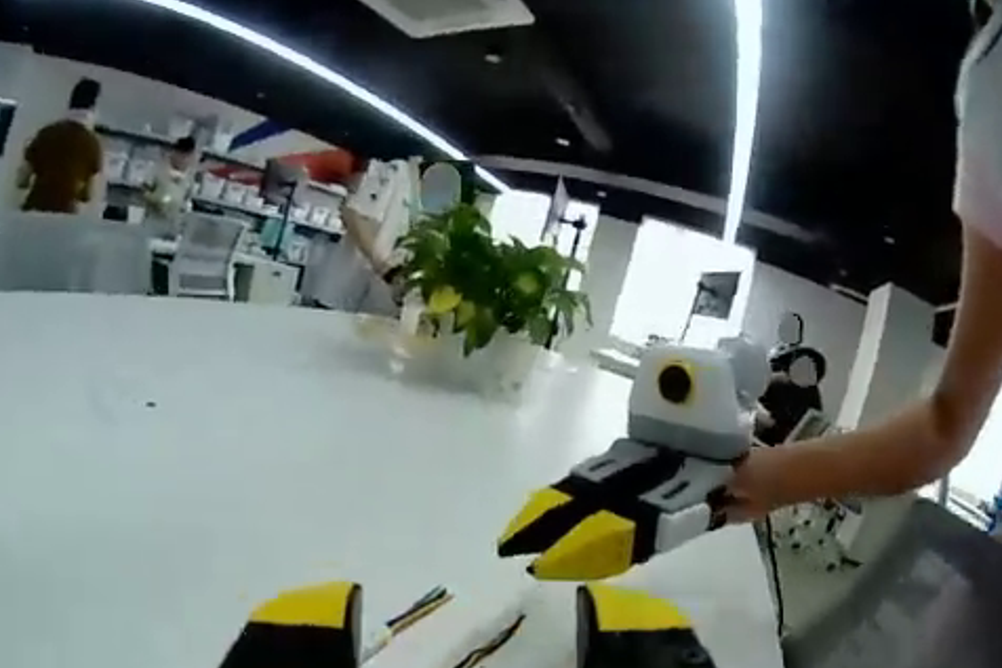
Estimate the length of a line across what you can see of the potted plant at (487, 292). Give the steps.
True size ≈ 21.9 cm
Edges: (457, 346), (518, 240)
Apparent size = √((518 - 457)² + (346 - 240)²) = 122 px
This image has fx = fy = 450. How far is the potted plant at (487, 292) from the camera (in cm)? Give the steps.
Depth = focal length · true size / apparent size = 450 · 21.9 / 122 = 80.8 cm
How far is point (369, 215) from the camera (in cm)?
155.9
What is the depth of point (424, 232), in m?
0.810
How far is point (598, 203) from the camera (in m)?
5.720
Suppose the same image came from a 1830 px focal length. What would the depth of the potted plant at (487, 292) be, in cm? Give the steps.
Depth = focal length · true size / apparent size = 1830 · 21.9 / 122 = 328.5 cm
